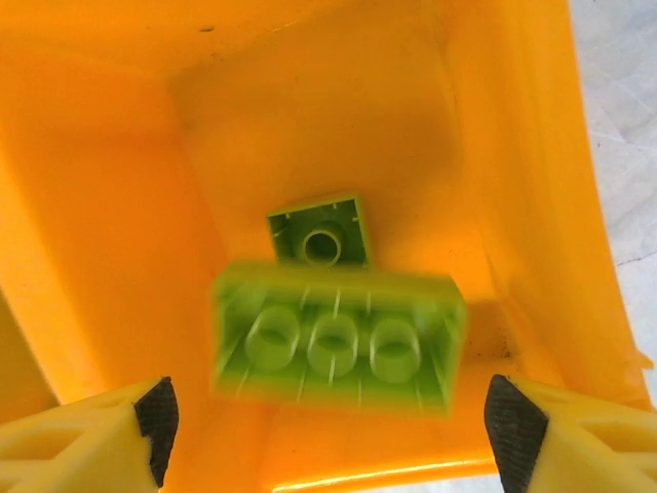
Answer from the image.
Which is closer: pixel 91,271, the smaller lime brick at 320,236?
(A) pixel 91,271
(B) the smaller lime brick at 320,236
A
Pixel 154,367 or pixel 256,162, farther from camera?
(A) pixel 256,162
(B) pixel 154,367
A
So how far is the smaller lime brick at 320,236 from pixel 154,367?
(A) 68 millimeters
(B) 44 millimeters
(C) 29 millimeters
A
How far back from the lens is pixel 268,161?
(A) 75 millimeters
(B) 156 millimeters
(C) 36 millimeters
B
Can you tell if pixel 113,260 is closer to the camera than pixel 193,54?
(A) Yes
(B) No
A
